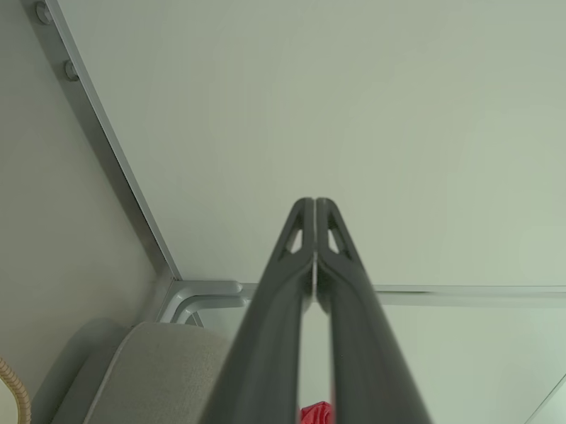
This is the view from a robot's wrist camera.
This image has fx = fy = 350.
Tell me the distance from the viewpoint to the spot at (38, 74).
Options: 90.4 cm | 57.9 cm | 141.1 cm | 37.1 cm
57.9 cm
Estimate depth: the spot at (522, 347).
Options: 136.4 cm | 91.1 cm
91.1 cm
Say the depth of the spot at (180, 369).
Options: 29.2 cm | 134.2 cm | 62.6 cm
62.6 cm
